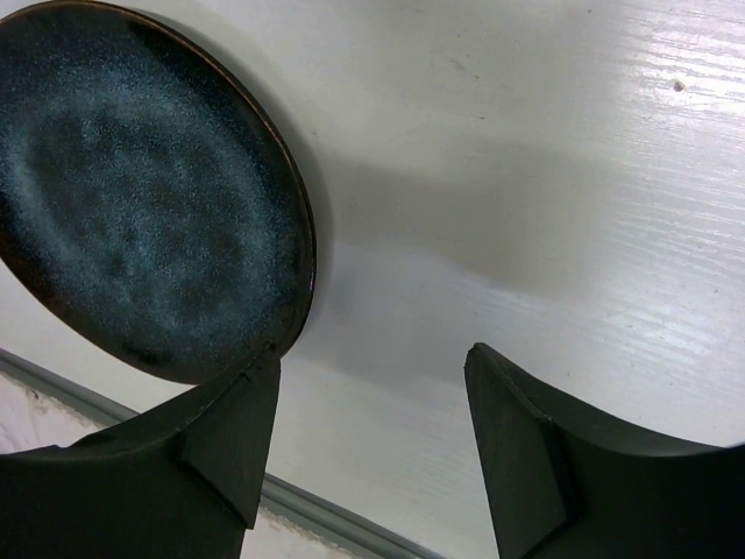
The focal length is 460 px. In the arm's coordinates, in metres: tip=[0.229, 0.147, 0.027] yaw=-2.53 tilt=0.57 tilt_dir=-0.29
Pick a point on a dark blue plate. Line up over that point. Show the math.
Dark blue plate: at (156, 221)
Going straight down, the gripper lands at: (412, 297)
Offset right in the picture ≈ -0.118 m
Offset up in the picture ≈ 0.023 m
Picture right, in the arm's axes = (cos(yaw), sin(yaw)) = (cos(-2.53), sin(-2.53)) = (-0.819, -0.574)
Picture up, in the arm's axes = (-sin(yaw), cos(yaw)) = (0.574, -0.819)
Move = offset right · picture right + offset up · picture up = -0.118 · (-0.819, -0.574) + 0.023 · (0.574, -0.819) = (0.110, 0.049) m
Target = tip + move = (0.229, 0.147) + (0.110, 0.049) = (0.339, 0.196) m
Length of the move = √(0.110² + 0.049²) = 0.120 m
Lined up before moving (within 0.02 m)? 0.120 ≥ 0.02, so no
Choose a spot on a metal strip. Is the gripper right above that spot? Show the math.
Metal strip: at (345, 529)
Going straight down, the gripper lands at: (412, 297)
Offset right in the picture ≈ -0.036 m
Offset up in the picture ≈ -0.154 m
Picture right, in the arm's axes = (cos(yaw), sin(yaw)) = (cos(-2.53), sin(-2.53)) = (-0.819, -0.574)
Picture up, in the arm's axes = (-sin(yaw), cos(yaw)) = (0.574, -0.819)
Move = offset right · picture right + offset up · picture up = -0.036 · (-0.819, -0.574) + (-0.154) · (0.574, -0.819) = (-0.059, 0.147) m
Target = tip + move = (0.229, 0.147) + (-0.059, 0.147) = (0.170, 0.294) m
Length of the move = √((-0.059)² + 0.147²) = 0.158 m
Lined up (within 0.02 m)? 0.158 ≥ 0.02, so no
